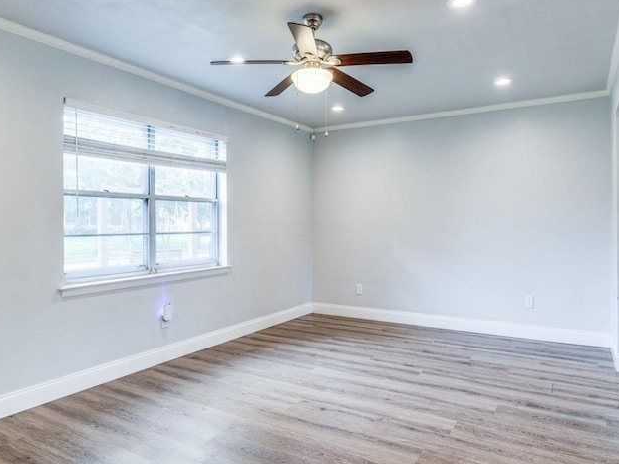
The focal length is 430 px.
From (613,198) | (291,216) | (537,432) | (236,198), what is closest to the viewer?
(537,432)

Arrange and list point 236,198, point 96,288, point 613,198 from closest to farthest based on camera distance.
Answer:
1. point 96,288
2. point 613,198
3. point 236,198

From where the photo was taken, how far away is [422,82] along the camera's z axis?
13.0 feet

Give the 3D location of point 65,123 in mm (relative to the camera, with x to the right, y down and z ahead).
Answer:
(-1780, -788, 3140)

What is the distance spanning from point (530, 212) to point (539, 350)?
1439 mm

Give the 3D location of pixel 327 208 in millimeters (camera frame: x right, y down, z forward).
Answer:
(245, -321, 5929)

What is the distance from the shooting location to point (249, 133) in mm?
4880

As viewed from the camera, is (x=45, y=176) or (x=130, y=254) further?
(x=130, y=254)

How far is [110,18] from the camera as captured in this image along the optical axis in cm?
272

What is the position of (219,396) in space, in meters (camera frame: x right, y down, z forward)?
(-0.64, 1.18, 3.10)

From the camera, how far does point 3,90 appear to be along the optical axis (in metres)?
2.80

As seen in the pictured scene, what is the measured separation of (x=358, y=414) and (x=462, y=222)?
2937 millimetres

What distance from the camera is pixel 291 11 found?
264 centimetres

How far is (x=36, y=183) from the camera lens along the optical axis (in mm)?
2966

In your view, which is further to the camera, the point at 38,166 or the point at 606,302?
the point at 606,302

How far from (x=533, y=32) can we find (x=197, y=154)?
2.99 meters

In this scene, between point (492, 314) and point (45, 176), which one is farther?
point (492, 314)

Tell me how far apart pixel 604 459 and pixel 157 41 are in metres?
3.73

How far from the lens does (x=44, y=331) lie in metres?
3.00

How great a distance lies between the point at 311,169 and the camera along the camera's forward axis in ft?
19.7

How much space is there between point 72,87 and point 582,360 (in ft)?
15.7

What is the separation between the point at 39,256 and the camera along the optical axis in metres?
2.98

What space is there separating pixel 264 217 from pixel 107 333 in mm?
2264
